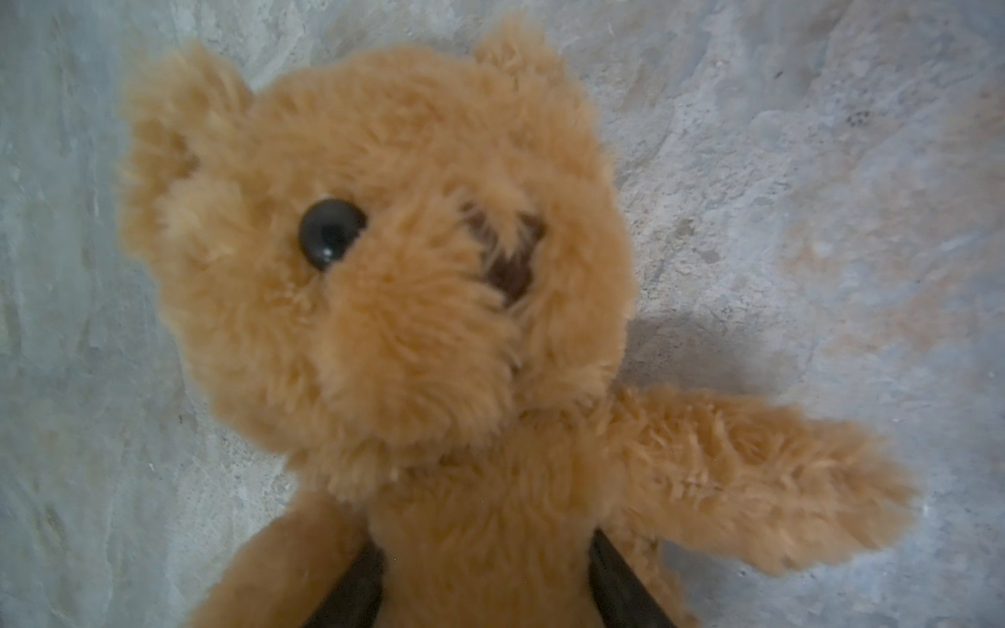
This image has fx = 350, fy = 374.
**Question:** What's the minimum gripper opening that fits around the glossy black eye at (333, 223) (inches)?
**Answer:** 0.4

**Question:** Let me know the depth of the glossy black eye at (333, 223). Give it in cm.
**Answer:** 7.2

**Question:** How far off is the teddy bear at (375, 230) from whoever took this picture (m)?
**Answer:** 0.072

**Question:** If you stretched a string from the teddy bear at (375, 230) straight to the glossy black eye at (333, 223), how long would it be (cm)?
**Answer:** 0.9

